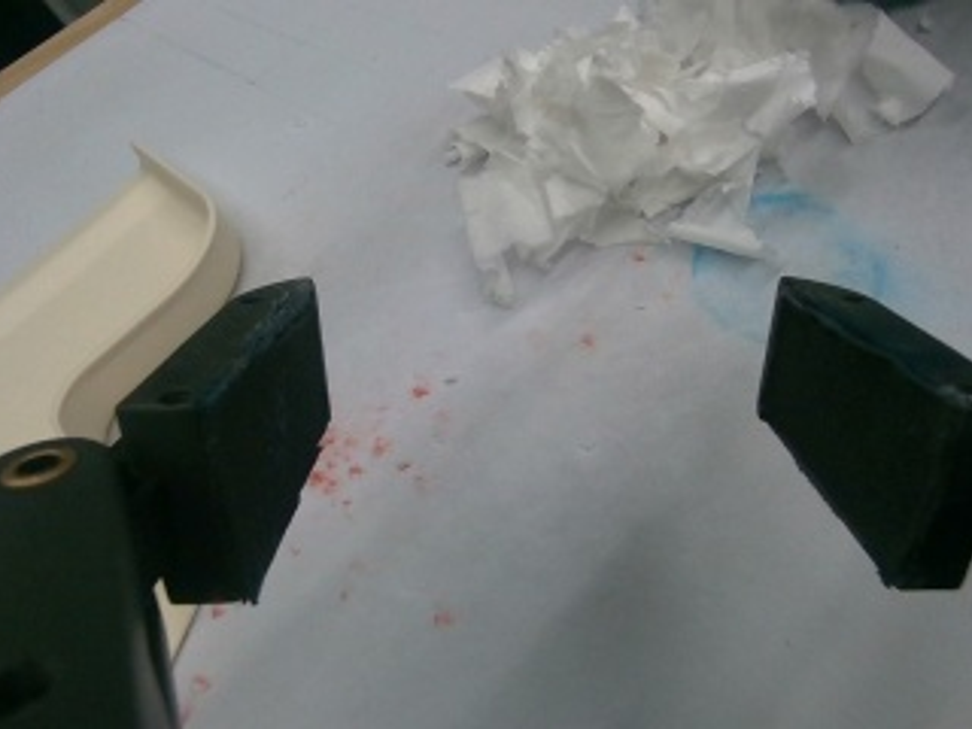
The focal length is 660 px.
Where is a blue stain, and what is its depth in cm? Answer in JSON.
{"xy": [821, 247], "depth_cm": 16.5}
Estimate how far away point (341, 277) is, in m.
0.204
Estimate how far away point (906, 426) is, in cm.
7.8
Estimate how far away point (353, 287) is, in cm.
20.0
